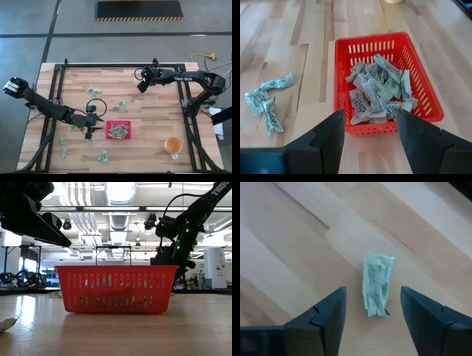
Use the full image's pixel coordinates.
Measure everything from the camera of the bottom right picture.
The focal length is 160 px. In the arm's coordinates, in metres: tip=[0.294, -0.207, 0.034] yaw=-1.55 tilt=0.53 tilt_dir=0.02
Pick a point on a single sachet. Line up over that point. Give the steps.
Single sachet: at (377, 283)
Spot straight below the gripper: (373, 295)
Error right in the picture ≈ 0.004 m
Error up in the picture ≈ 0.011 m
Picture right, in the arm's axes = (cos(yaw), sin(yaw)) = (cos(-1.55), sin(-1.55)) = (0.021, -1.000)
Picture up, in the arm's axes = (-sin(yaw), cos(yaw)) = (1.000, 0.021)
Move = error right × picture right + error up × picture up = 0.004 × (0.021, -1.000) + 0.011 × (1.000, 0.021) = (0.011, -0.004) m
New position = tip + move = (0.294, -0.207) + (0.011, -0.004) = (0.305, -0.211) m
Length of the move = √(0.011² + (-0.004)²) = 0.012 m
Lined up before moving (within 0.02 m)? 0.012 < 0.02, so yes
